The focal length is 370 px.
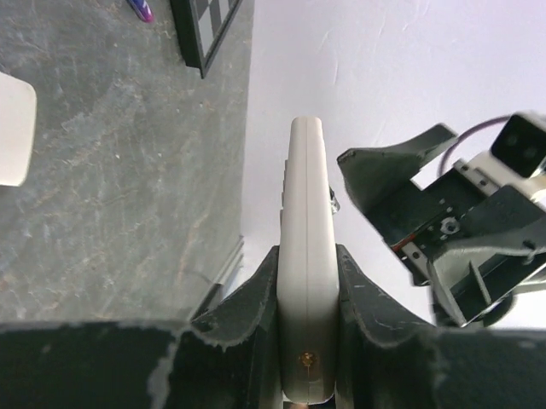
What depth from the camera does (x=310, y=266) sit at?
0.322ft

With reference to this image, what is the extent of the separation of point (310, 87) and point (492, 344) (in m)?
0.738

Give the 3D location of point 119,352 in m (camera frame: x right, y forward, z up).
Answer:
(-0.013, 0.034, -0.013)

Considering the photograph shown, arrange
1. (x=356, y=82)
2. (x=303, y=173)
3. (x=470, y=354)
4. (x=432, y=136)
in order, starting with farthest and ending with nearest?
(x=356, y=82)
(x=432, y=136)
(x=303, y=173)
(x=470, y=354)

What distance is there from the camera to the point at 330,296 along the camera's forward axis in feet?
0.301

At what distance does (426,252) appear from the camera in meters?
0.271

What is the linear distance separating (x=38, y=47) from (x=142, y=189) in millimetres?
146

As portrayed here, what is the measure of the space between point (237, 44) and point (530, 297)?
0.802m

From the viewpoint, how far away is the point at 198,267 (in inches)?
20.22

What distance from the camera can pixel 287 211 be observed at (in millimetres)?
122

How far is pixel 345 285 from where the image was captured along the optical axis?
0.098 metres

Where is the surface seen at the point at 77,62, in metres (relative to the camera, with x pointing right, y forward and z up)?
(-0.113, 0.226, 0.082)

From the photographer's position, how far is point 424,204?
28.1 centimetres

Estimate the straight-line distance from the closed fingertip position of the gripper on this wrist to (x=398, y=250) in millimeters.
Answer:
152

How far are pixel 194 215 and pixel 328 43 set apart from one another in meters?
0.447

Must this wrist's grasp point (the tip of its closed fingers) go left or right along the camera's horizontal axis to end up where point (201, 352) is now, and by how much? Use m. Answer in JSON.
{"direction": "left", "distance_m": 0.023}

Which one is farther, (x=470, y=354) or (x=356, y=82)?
(x=356, y=82)

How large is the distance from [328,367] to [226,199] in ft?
1.780

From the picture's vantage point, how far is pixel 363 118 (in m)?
0.728

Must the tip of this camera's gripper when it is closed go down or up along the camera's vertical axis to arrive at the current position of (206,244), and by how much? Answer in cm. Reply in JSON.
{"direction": "down", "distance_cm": 4.0}

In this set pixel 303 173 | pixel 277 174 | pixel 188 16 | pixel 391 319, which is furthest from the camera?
pixel 277 174

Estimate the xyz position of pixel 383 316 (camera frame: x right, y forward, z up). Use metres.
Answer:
(0.023, 0.075, -0.024)

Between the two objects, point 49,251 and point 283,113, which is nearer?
point 49,251

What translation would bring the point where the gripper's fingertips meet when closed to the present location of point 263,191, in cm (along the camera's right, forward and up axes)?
(-3.3, 63.6, 4.7)

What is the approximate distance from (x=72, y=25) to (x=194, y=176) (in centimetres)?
24.7

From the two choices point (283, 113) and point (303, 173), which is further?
point (283, 113)

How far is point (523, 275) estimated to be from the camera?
22.1 cm
